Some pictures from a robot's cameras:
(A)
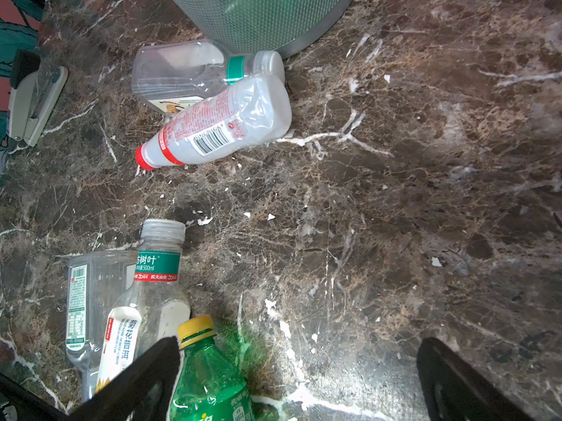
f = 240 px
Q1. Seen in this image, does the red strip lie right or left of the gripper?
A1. left

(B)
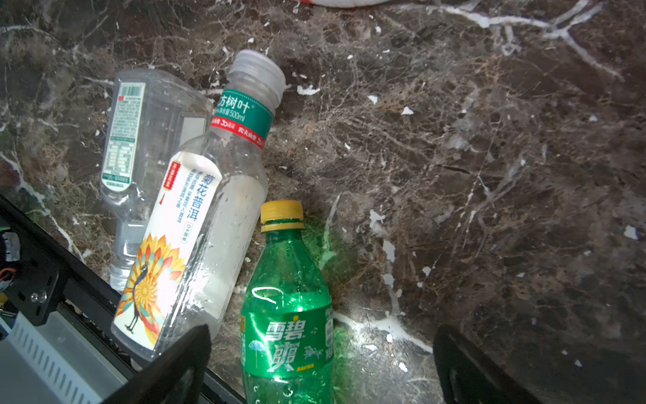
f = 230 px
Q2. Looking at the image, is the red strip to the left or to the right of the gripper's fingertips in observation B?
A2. left

